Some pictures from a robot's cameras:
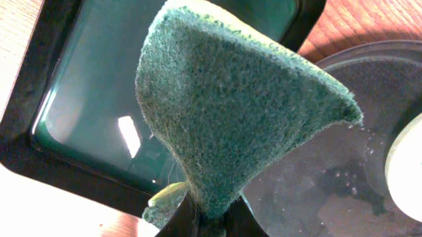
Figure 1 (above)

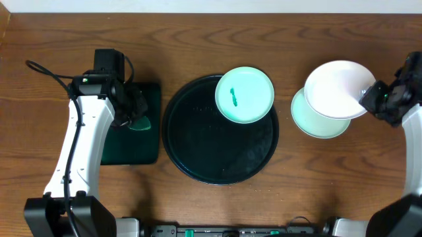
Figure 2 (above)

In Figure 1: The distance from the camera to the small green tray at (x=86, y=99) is 21.0 centimetres.
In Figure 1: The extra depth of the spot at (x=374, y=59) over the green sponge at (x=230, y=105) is 16.4 centimetres.
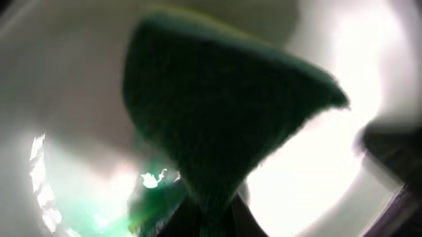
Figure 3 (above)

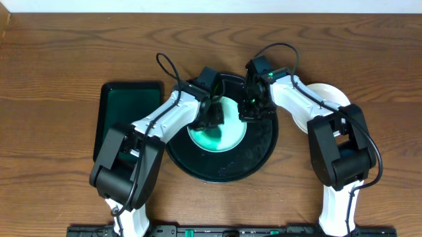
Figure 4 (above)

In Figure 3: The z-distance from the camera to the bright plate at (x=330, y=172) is 13.2 centimetres.
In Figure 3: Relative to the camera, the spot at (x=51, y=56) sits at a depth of 7.4 centimetres.
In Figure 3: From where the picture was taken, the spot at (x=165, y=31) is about 7.7 centimetres away.
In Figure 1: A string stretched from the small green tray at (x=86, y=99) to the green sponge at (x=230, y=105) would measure 19.3 centimetres.
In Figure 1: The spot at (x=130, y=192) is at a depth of 23.6 centimetres.
